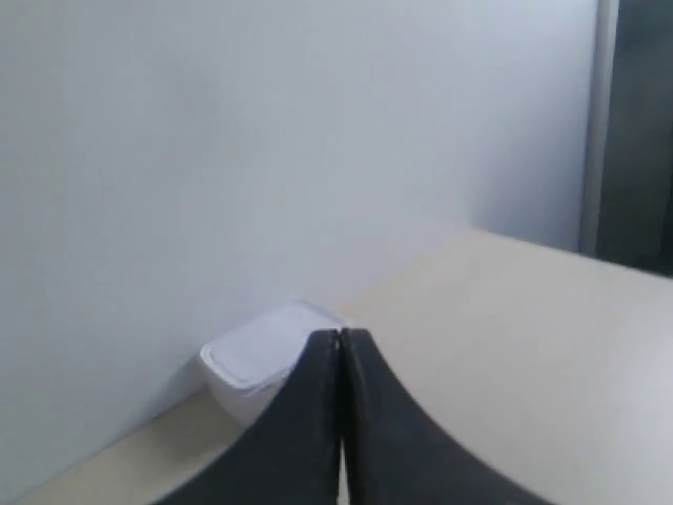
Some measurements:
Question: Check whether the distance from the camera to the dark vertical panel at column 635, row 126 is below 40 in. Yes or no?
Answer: no

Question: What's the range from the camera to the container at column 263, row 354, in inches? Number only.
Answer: 26.4

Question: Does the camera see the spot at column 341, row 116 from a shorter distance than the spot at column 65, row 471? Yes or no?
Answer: no

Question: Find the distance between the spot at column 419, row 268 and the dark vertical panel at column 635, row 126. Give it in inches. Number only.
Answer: 45.5

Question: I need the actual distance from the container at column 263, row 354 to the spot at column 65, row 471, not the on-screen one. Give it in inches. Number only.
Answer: 10.1

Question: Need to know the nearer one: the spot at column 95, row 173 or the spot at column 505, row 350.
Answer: spot at column 95, row 173

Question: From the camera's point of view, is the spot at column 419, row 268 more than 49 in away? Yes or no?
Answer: no

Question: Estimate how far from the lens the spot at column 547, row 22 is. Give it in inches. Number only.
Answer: 43.4

